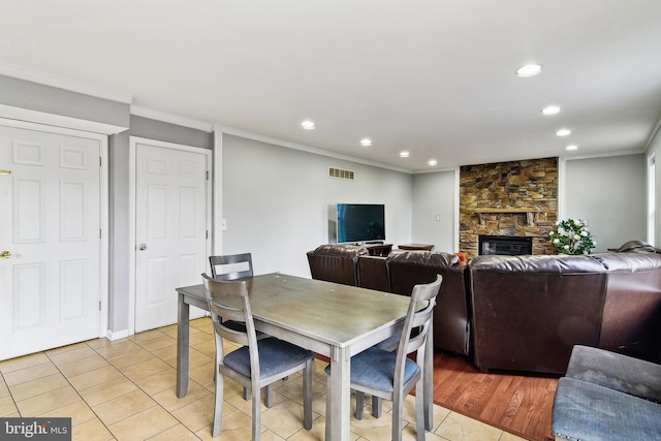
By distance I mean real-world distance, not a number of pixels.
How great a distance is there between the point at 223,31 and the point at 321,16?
62 cm

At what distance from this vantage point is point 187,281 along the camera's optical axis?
3.98 m

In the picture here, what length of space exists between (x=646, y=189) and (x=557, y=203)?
1.22 metres

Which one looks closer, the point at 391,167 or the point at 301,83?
the point at 301,83

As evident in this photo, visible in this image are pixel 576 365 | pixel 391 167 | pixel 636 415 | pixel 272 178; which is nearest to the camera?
pixel 636 415

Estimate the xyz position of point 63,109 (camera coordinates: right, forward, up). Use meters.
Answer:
(-2.24, 2.82, 0.93)

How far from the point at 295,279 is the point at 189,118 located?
241 cm

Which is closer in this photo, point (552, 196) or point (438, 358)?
point (438, 358)

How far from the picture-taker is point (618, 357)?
1838mm

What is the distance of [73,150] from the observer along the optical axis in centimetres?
320

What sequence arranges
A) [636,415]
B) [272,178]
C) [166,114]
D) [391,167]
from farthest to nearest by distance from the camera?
[391,167]
[272,178]
[166,114]
[636,415]

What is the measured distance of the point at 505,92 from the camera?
2.99 m

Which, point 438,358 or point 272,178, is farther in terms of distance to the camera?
point 272,178

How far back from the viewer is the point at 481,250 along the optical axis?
7.23m

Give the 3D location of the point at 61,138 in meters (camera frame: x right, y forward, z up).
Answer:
(-2.50, 3.12, 0.76)

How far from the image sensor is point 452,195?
24.8 feet

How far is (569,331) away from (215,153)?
398 centimetres

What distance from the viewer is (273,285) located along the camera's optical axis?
99.0 inches

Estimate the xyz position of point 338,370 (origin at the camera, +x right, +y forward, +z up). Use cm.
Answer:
(3, 145, -64)

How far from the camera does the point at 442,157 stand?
6.32 metres

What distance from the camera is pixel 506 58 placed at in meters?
2.35

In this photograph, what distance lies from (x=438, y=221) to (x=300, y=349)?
641 cm

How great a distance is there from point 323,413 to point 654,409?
1643 mm
